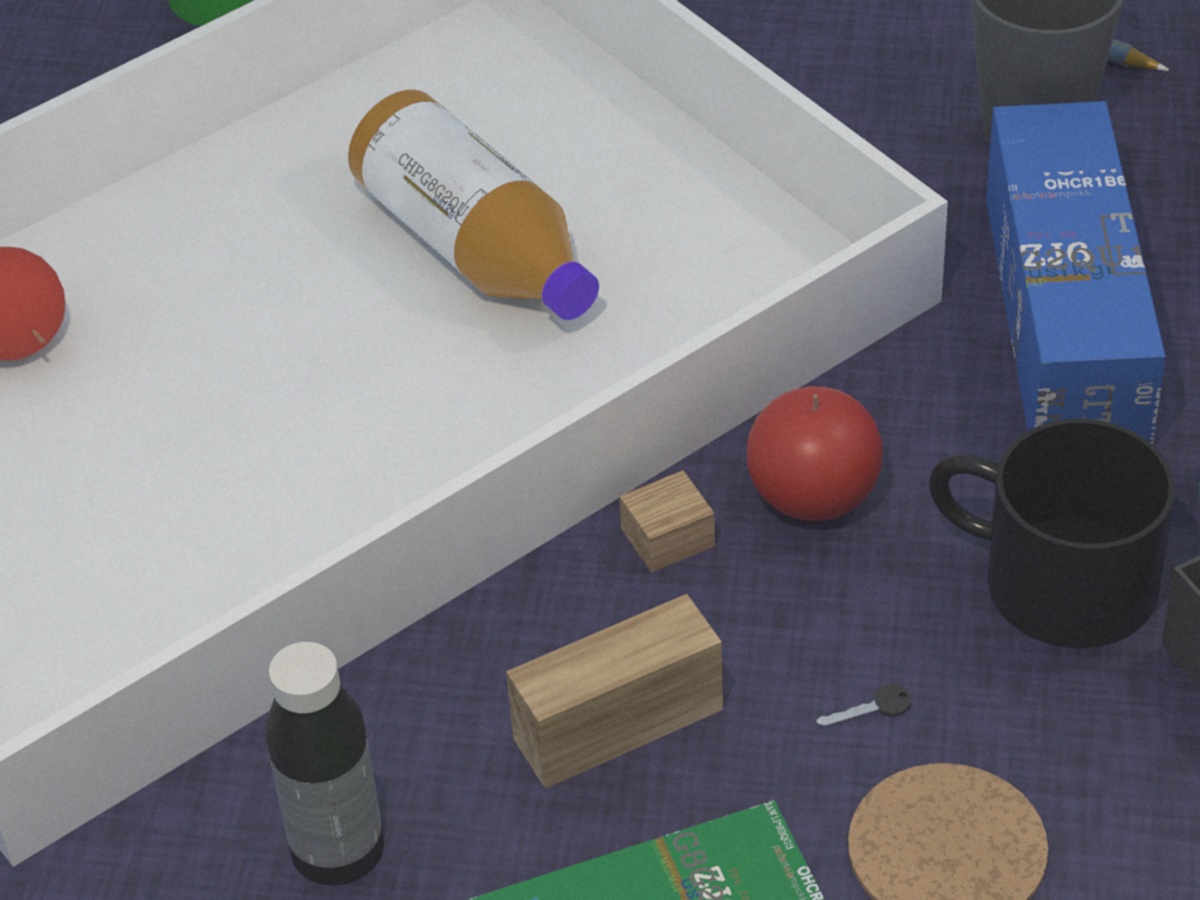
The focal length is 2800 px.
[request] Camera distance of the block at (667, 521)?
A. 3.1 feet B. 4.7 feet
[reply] B.
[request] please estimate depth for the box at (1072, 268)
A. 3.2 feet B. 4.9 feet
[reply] B.
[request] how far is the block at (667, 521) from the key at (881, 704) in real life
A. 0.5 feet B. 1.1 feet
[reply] A.
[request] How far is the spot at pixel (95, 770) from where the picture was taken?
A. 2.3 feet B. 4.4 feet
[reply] B.
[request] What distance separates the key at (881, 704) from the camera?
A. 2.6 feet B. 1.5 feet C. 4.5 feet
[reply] C.
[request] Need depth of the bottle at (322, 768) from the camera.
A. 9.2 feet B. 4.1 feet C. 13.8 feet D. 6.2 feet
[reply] B.
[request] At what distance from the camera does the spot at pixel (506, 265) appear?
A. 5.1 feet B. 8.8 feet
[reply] A.
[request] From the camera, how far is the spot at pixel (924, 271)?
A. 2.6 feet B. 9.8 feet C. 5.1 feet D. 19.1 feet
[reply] C.
